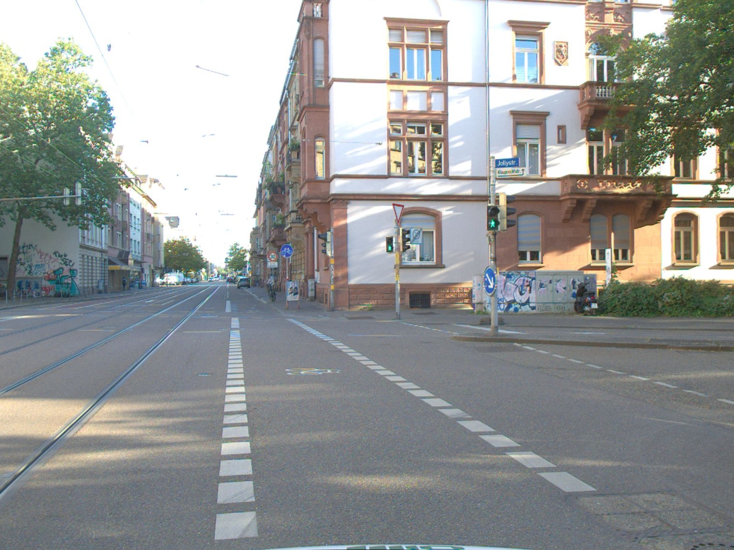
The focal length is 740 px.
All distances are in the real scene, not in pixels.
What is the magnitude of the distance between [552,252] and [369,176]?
30.0 feet

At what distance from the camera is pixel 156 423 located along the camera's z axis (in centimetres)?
775

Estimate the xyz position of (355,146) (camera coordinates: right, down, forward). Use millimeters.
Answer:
(-522, -5400, 32568)

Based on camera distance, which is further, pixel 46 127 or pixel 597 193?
pixel 46 127

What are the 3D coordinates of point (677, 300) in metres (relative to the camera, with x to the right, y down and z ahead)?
(11.21, 0.87, 26.71)

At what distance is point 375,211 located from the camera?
32.7 m

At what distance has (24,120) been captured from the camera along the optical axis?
5860 cm

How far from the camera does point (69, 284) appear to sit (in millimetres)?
63369

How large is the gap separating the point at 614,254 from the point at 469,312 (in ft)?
31.3

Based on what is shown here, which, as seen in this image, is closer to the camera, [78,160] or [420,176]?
[420,176]

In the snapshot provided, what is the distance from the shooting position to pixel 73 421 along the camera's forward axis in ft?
26.1

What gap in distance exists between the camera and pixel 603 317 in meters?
26.4

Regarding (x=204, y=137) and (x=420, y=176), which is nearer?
(x=204, y=137)

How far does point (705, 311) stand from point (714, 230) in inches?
442

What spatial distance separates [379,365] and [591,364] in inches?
144

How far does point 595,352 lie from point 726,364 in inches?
97.4

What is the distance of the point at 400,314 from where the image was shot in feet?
90.2

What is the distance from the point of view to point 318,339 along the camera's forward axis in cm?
1757

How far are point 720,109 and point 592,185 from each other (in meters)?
9.71

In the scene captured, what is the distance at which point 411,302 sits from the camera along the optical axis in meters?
33.2

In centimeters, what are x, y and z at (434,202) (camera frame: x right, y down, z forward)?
(303, -309, 3325)

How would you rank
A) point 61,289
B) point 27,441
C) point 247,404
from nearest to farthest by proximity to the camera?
point 27,441
point 247,404
point 61,289

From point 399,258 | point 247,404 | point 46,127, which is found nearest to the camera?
point 247,404
